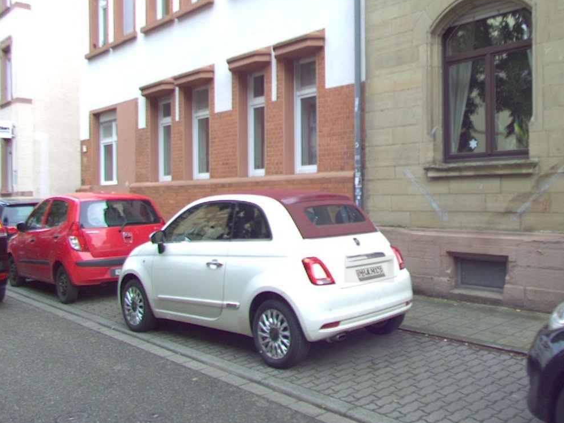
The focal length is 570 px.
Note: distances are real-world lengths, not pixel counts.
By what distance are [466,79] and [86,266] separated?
5815 mm

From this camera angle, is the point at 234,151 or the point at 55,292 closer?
the point at 55,292

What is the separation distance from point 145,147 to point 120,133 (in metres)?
1.32

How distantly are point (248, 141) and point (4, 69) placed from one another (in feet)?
55.2

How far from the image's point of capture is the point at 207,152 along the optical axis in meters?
13.1

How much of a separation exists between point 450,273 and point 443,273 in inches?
3.5

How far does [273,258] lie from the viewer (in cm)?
498

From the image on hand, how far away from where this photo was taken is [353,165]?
864cm

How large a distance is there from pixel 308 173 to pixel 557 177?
427 cm

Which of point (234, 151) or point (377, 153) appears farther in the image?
point (234, 151)

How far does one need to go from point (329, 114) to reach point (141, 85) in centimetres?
681

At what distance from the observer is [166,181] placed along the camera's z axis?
13912mm

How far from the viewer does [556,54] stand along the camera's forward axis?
5994mm

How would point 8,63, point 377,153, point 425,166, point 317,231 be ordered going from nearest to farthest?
point 317,231
point 425,166
point 377,153
point 8,63

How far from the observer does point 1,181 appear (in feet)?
79.0

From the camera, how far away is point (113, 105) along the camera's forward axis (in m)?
15.6

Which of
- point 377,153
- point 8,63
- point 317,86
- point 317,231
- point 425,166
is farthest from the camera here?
point 8,63

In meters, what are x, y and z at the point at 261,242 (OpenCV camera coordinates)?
(-0.17, 0.27, 5.15)

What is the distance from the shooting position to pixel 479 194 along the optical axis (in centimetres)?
685

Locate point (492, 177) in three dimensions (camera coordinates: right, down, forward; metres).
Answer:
(2.56, -0.40, 6.68)

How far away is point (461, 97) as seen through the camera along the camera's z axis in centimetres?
780

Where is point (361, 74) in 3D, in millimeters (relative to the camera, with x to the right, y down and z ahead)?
(1195, -1997, 8418)

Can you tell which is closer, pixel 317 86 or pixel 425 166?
pixel 425 166
